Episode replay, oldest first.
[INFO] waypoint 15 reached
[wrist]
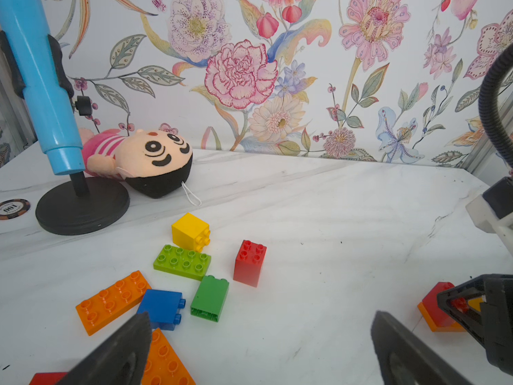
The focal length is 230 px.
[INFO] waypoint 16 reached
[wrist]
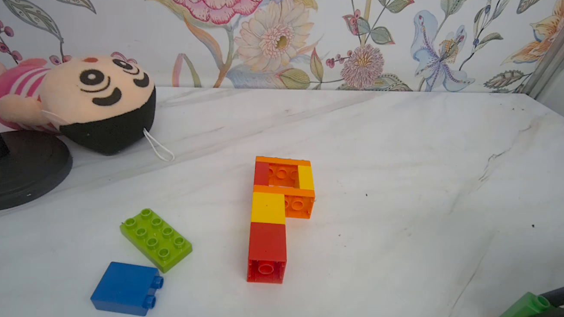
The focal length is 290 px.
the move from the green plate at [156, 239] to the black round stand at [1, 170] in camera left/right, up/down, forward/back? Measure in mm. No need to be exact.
left 165 mm / up 60 mm / forward 28 mm
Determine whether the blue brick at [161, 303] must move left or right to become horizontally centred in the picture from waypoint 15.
right
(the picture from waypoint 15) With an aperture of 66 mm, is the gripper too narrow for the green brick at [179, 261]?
no
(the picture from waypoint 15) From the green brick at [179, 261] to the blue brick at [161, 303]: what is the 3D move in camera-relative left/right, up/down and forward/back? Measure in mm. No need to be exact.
left 2 mm / down 27 mm / back 49 mm
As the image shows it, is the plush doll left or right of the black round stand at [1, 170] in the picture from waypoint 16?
right
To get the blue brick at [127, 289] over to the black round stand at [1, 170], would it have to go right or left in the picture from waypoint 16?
left
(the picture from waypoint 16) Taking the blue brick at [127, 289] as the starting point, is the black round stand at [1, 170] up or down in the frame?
up
